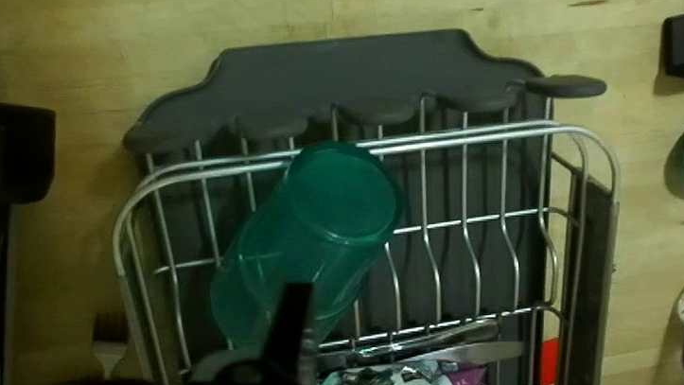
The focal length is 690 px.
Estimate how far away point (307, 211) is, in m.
0.359
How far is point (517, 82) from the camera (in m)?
0.459
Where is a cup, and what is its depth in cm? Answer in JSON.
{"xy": [315, 239], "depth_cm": 36.0}
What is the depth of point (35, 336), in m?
0.546
